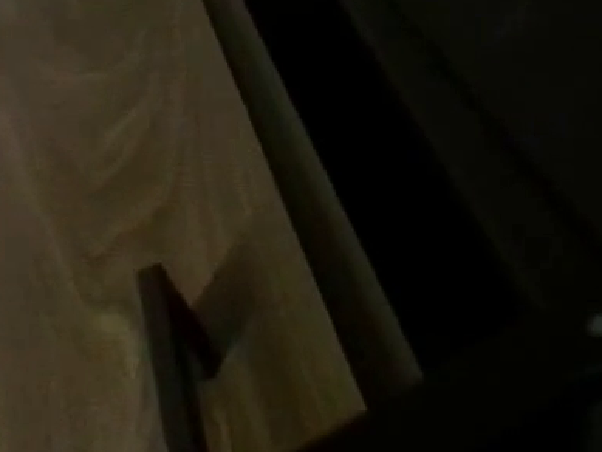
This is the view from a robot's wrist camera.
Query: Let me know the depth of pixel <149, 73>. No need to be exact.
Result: 0.64 meters
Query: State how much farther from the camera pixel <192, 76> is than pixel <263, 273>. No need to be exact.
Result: 0.16 meters
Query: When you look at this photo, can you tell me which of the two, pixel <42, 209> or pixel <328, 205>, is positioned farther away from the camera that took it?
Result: Pixel <42, 209>
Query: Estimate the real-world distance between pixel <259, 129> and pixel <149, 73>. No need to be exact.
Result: 0.10 meters
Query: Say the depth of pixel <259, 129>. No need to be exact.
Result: 0.56 meters
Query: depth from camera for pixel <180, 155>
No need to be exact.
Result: 0.56 meters
